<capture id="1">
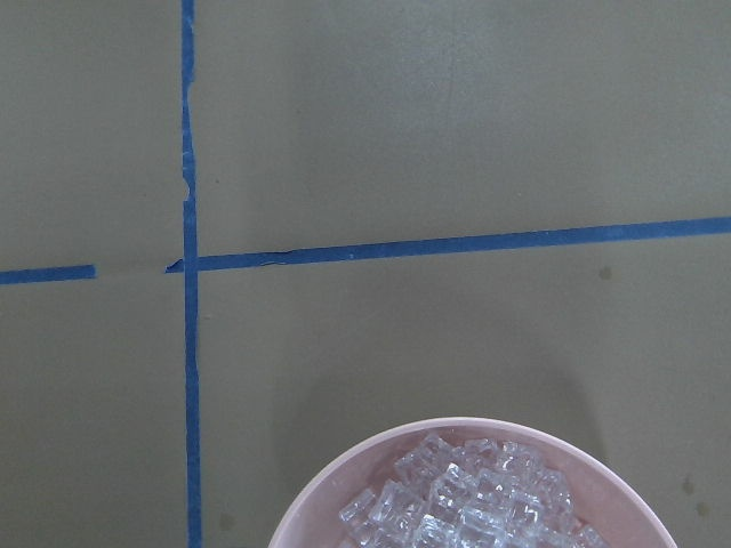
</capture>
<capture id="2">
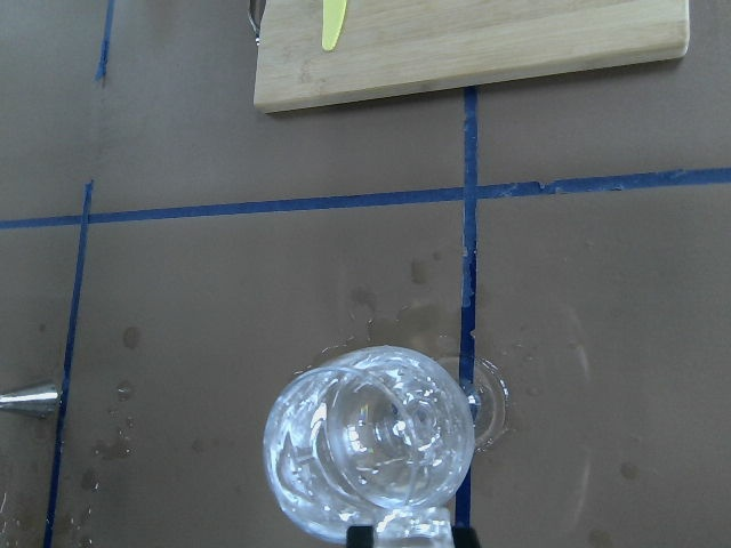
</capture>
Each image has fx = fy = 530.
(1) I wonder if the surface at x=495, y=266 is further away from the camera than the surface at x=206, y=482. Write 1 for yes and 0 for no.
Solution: 0
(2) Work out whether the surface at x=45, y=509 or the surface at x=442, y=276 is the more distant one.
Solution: the surface at x=45, y=509
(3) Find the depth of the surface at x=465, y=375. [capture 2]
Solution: roughly 37.4 cm
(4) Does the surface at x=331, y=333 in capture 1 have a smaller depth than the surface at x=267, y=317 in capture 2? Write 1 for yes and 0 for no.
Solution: 1
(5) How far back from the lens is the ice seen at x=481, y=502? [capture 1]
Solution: roughly 29.0 cm
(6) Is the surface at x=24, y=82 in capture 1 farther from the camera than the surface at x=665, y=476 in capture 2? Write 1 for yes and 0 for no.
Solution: 1
